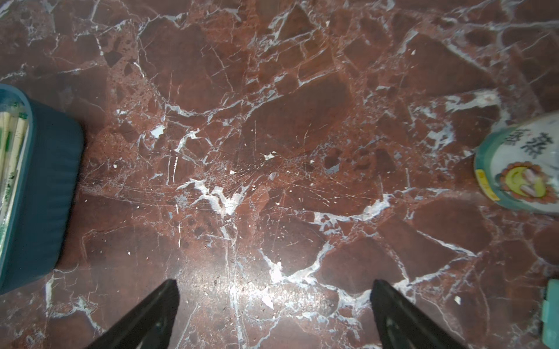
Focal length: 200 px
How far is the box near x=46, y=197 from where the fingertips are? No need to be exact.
0.31 metres.
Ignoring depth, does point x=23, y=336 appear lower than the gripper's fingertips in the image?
Yes.
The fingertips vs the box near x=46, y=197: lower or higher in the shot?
Lower.
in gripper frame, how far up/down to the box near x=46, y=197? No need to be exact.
Down: 0.04 metres.
